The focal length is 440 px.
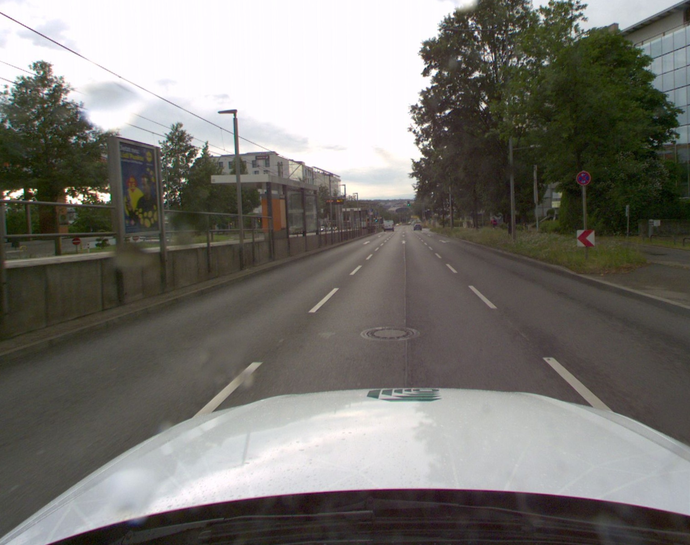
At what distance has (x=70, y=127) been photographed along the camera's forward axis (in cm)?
3190

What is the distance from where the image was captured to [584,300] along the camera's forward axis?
26.8 feet

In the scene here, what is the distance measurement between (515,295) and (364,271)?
6537 millimetres

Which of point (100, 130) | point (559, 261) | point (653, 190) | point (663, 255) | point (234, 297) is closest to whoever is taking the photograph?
point (234, 297)

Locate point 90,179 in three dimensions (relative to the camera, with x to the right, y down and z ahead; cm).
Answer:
(-1713, -641, 3186)

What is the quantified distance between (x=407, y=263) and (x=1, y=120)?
98.0 ft

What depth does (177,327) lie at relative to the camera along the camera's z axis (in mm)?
7376

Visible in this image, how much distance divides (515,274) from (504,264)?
11.0 ft

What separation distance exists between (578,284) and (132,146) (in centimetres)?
1028

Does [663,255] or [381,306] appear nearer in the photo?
[381,306]

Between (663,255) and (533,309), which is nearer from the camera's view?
(533,309)

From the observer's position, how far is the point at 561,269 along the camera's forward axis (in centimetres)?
1297

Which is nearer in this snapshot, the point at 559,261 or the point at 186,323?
the point at 186,323

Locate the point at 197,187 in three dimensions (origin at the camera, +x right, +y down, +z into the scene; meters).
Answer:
(-17.32, -10.21, 54.44)

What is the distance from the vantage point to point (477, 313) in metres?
7.38

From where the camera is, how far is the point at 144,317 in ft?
27.0

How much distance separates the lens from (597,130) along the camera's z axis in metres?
14.1

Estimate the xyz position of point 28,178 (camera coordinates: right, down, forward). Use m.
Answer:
(-19.80, -6.07, 30.09)

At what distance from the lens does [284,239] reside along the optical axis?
19932 millimetres

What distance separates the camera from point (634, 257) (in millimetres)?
13236

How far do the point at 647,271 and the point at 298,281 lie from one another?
9806mm

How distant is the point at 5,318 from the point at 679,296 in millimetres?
11033

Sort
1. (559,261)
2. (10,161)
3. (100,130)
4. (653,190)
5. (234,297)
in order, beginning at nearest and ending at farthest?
1. (234,297)
2. (559,261)
3. (653,190)
4. (10,161)
5. (100,130)
